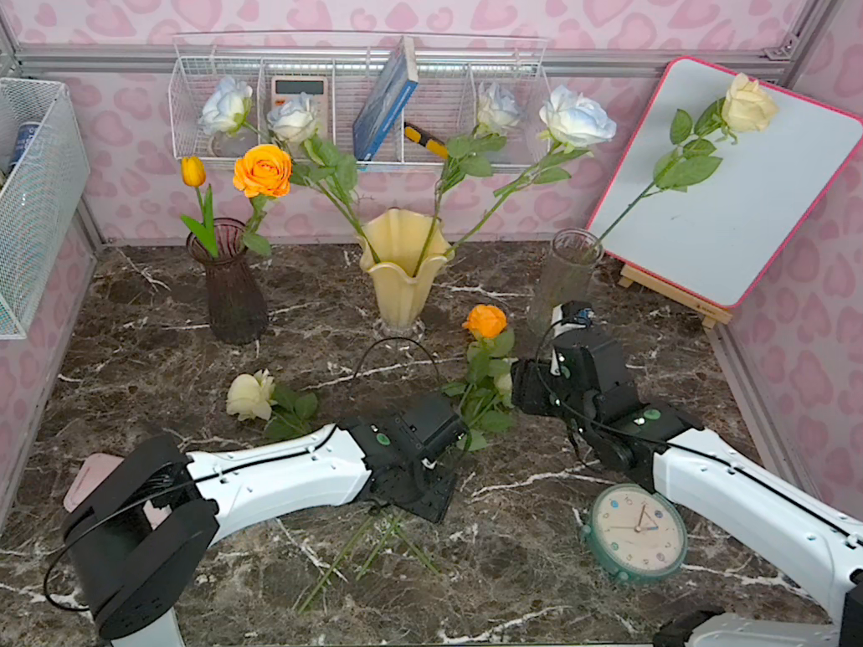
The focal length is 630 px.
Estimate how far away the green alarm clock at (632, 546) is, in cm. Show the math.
Opposite edges: (582, 532), (683, 559)
Real size ≈ 13.0 cm
Size in the image = √((683 − 582)² + (559 − 532)²) = 105 px
Depth = focal length × real size / size in the image = 630 × 13.0 / 105 = 78.0 cm
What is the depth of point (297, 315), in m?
1.12
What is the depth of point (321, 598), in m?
0.82
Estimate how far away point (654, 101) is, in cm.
99.1
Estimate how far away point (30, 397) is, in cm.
105.7
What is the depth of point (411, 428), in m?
0.68
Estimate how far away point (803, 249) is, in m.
0.99
